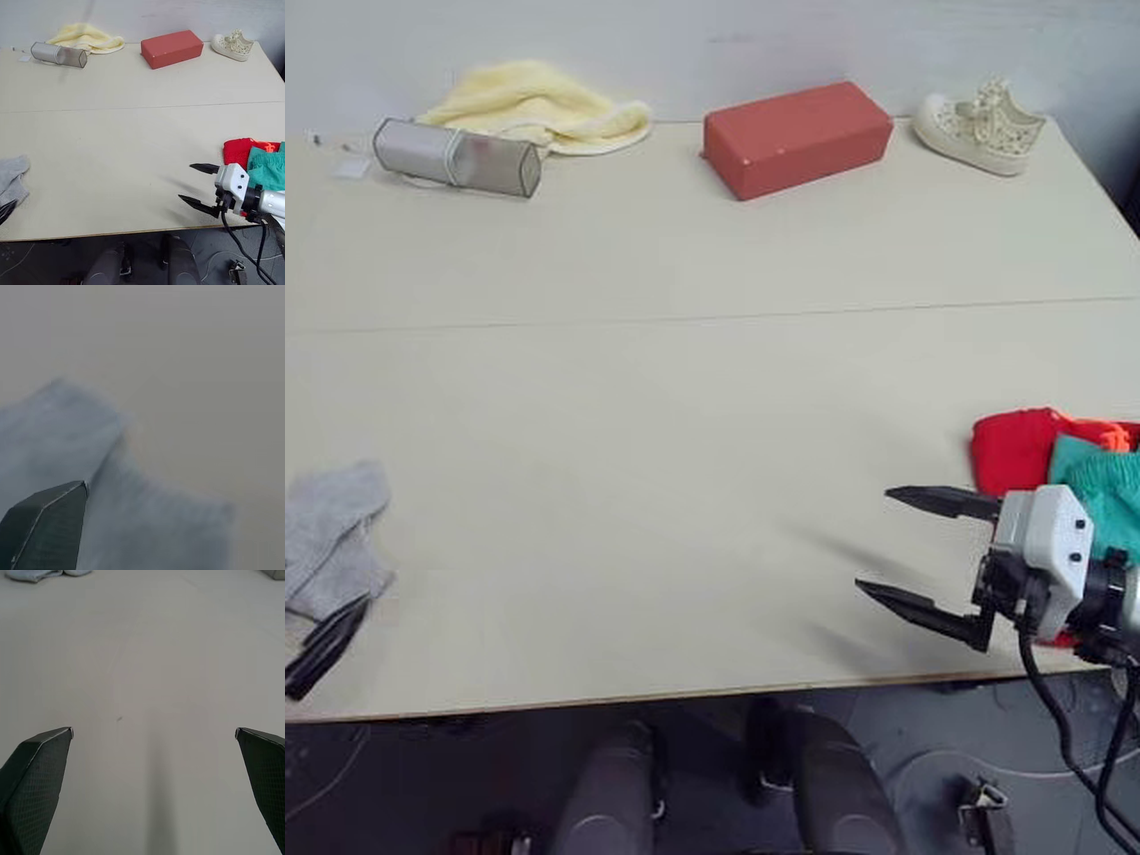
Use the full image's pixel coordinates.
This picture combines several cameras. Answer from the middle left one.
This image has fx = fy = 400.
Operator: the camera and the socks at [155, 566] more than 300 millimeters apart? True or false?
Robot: false
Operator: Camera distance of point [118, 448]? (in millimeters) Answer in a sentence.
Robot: In camera coordinates, point [118, 448] has a depth of 176 millimeters.
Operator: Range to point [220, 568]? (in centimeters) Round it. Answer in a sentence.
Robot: From where the picture was taken, point [220, 568] is about 12 centimeters away.
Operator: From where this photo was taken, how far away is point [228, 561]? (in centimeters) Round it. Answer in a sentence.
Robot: Point [228, 561] has a depth from the camera of 12 centimeters.
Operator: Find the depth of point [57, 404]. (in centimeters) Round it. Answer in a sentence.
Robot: From where the picture was taken, point [57, 404] is about 21 centimeters away.
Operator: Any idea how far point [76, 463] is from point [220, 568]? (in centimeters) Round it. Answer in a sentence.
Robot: The direct distance between point [76, 463] and point [220, 568] works out to 8 centimeters.
